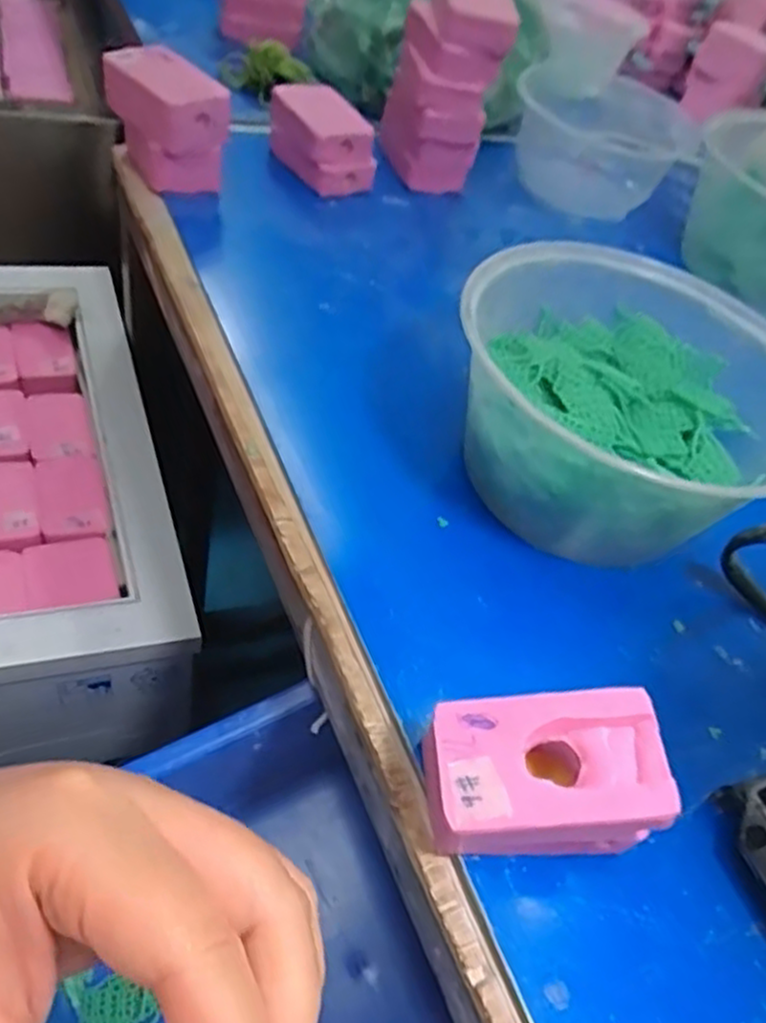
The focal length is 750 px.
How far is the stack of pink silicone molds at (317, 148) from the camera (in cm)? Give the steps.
Endpoints: (322, 84), (322, 197)
Actual size ≈ 7.9 cm
Apparent size = 197 − 84 = 113 px
Depth = focal length × actual size ÷ apparent size = 750 × 7.9 ÷ 113 = 52.4 cm
